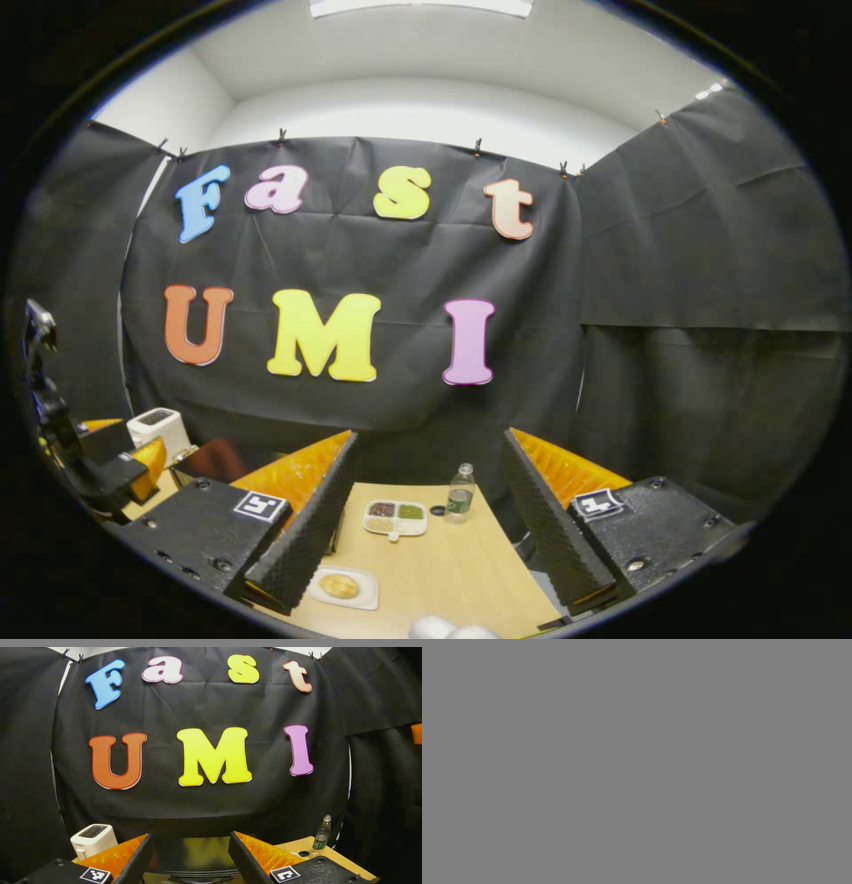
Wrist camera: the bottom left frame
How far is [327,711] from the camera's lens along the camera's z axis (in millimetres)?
719

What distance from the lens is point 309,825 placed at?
754 millimetres

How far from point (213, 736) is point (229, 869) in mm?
582

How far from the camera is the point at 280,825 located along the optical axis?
738 millimetres

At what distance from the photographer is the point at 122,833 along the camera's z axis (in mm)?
646

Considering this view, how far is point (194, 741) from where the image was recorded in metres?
0.692

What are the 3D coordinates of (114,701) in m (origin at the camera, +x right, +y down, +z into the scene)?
(-0.466, -0.363, 0.660)

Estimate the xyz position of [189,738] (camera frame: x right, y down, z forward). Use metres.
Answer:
(-0.088, -0.131, 0.690)

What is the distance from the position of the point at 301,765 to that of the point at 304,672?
2.094 ft

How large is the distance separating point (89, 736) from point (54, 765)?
0.917ft

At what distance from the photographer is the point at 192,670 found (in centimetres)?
71.4

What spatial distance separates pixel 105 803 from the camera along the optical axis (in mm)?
633

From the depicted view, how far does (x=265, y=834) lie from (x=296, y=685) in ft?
2.943

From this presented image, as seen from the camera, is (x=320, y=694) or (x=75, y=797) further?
(x=320, y=694)

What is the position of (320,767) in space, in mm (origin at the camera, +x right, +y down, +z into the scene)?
(589, 16, 754)

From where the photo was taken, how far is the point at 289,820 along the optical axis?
744 millimetres

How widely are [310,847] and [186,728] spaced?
812 millimetres

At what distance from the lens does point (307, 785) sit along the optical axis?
29.62 inches

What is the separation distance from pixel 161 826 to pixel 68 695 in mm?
943
